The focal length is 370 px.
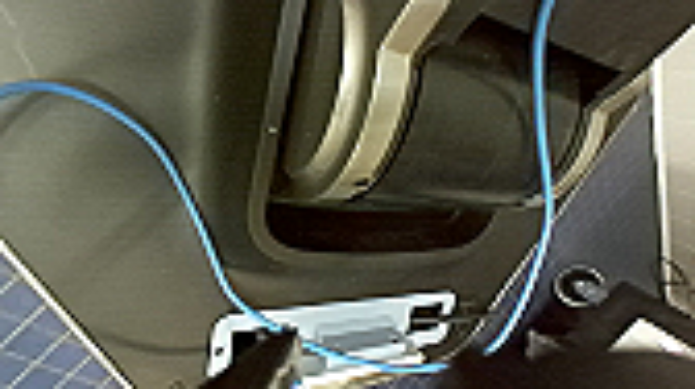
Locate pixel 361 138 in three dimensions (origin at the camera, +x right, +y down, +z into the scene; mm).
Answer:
(8, -27, 153)

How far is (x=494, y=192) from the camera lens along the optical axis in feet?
0.69

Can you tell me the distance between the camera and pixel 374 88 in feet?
0.48

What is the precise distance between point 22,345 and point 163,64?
1.796 feet

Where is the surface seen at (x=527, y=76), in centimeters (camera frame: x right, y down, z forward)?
(9.1, -6.3, 18.2)

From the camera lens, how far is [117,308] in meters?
0.21

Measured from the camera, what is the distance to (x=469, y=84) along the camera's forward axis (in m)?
0.16

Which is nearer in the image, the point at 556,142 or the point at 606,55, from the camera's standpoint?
the point at 606,55

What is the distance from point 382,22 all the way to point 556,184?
15.3 cm

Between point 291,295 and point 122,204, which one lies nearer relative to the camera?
point 122,204

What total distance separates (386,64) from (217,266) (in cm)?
14.4

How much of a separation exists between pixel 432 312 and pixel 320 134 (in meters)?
0.24

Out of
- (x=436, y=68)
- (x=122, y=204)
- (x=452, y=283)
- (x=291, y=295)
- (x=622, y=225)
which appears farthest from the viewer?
(x=622, y=225)

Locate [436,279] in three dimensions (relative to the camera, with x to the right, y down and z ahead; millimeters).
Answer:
(85, 68, 335)

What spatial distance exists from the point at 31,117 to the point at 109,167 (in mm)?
38

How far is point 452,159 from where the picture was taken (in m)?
0.18

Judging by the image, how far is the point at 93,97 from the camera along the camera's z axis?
17.6 cm

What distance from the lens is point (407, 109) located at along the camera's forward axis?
0.15m

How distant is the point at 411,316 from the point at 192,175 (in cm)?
22.2

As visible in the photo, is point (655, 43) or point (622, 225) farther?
point (622, 225)

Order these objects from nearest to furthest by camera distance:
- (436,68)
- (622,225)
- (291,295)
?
(436,68) < (291,295) < (622,225)

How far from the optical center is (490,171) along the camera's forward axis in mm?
196

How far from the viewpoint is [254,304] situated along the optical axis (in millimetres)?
254
